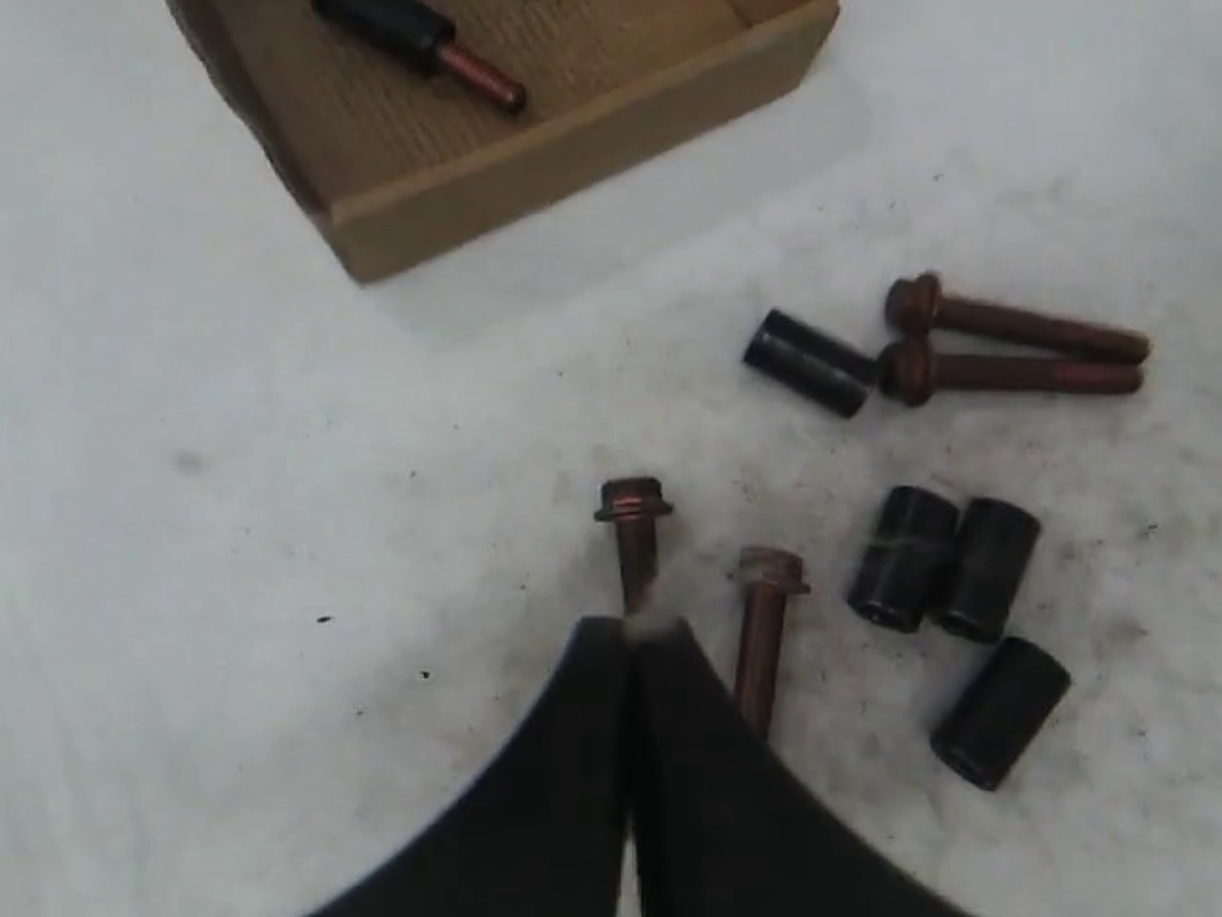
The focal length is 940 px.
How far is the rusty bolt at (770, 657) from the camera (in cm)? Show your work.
True size: about 3.5 cm
Endpoints: (768, 732), (775, 549)
Apparent size = sqrt((775 - 768)^2 + (732 - 549)^2) = 183 px
Depth = focal length * true size / apparent size = 940 * 3.5 / 183 = 18.0 cm
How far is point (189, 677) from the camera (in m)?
0.18
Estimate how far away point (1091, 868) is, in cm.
18.6
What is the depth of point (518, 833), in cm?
7.0
